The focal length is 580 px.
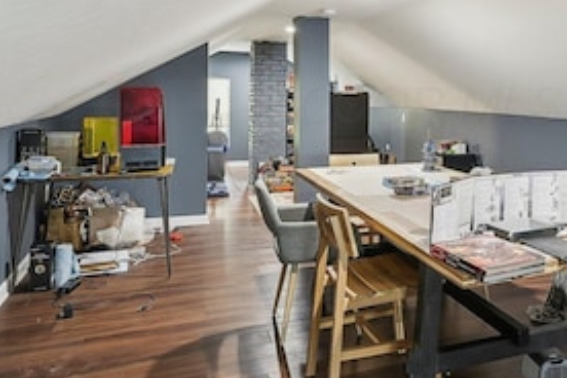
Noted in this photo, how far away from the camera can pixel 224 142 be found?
9.04 metres

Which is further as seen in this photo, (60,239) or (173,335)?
(60,239)

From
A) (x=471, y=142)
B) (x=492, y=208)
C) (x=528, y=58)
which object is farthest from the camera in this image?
(x=471, y=142)

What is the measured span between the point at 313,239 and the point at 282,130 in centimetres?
570

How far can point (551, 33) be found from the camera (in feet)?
11.9

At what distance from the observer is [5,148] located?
4.26 m

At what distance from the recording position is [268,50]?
851 cm

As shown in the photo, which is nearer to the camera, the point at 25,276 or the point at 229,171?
the point at 25,276

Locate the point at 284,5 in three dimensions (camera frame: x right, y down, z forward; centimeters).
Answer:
(2, -167, 520)

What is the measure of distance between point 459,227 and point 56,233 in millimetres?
3720

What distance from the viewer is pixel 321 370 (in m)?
2.89

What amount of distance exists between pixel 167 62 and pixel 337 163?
205cm

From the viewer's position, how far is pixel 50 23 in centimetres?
159

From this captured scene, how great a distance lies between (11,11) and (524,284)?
3.42 m

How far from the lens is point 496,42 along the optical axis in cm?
434

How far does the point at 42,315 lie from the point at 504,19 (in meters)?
3.52

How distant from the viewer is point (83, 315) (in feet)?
12.8

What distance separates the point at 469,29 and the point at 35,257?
350 centimetres

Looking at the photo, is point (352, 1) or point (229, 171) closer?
point (352, 1)

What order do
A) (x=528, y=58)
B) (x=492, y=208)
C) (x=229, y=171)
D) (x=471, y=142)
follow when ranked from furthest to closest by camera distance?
(x=229, y=171), (x=471, y=142), (x=528, y=58), (x=492, y=208)

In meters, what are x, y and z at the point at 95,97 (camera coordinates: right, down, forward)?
(-1.60, -0.86, 5.69)

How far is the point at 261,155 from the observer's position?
869 cm

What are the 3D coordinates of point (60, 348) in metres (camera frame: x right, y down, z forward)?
(-1.06, 0.77, 3.45)
